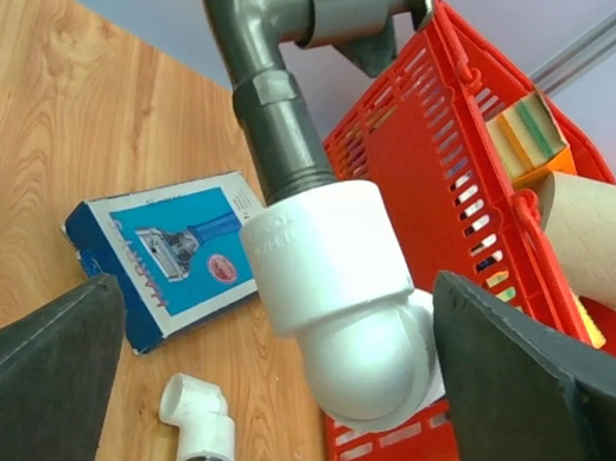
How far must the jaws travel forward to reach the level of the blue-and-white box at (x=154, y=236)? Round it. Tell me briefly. 8 inches.
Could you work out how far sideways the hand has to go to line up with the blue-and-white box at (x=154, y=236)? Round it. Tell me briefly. Something like 3 inches left.
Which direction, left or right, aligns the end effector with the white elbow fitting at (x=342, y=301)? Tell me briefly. Easy: right.
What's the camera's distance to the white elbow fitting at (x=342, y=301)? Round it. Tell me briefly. About 5 inches.
